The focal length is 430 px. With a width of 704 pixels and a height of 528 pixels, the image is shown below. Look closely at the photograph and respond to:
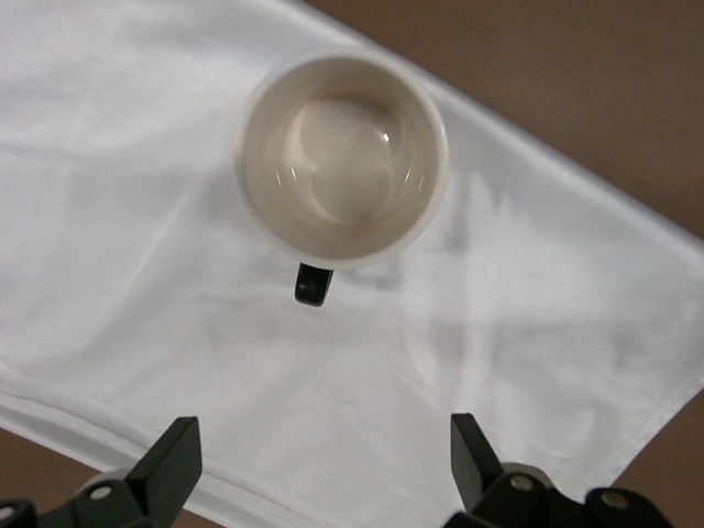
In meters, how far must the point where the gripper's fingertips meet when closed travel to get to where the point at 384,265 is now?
0.141

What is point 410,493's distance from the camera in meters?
0.333

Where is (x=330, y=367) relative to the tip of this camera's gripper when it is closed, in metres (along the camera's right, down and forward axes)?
(-0.007, 0.014, 0.145)

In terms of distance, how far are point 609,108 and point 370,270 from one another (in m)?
0.179

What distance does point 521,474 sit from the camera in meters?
0.107

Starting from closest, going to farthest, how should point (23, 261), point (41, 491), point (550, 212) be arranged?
point (550, 212)
point (23, 261)
point (41, 491)

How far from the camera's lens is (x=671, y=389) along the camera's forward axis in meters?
0.300

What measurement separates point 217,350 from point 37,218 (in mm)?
153

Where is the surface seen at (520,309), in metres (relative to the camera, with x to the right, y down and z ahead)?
(0.113, 0.030, 0.290)

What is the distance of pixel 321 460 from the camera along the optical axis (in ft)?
1.077

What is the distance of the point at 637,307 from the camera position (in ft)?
0.935

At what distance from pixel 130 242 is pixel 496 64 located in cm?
26.5

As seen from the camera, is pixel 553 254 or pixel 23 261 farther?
pixel 23 261

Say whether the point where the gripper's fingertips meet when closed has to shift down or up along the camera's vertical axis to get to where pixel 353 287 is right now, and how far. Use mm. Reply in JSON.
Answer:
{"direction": "up", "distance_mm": 45}

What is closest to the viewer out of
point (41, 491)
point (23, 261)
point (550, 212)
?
point (550, 212)

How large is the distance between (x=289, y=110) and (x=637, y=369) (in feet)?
0.958

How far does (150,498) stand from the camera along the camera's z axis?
0.370 ft

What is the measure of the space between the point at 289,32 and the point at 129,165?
5.31 inches

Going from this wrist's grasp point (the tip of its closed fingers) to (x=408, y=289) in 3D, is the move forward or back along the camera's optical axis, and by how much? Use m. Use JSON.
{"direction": "forward", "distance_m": 0.127}

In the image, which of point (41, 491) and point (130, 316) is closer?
point (130, 316)

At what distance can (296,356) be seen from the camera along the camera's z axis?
12.12 inches

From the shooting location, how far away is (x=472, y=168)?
0.877 ft

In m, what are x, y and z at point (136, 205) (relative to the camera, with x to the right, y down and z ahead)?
(-0.147, -0.041, 0.286)

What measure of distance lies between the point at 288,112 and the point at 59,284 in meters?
0.208

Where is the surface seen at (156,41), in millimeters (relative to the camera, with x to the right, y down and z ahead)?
(-121, -137, 258)

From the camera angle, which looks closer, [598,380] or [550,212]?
[550,212]

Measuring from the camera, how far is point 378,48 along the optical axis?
0.836 feet
